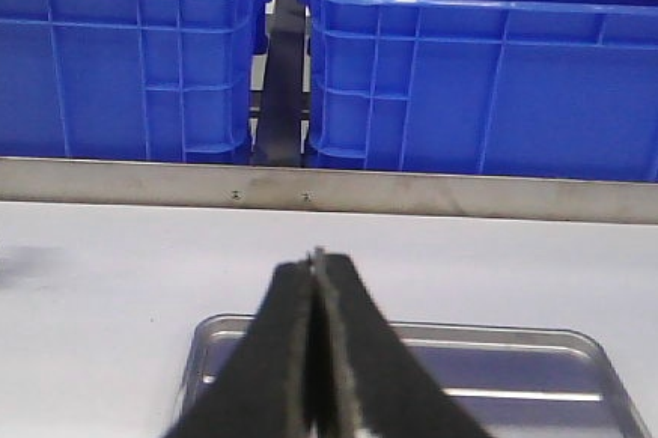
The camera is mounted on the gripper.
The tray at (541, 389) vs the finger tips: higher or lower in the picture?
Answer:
lower
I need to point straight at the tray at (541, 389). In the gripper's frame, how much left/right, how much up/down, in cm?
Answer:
right 12.9, then down 21.3
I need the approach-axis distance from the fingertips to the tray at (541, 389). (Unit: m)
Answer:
0.227
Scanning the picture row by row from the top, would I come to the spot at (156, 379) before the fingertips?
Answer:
no
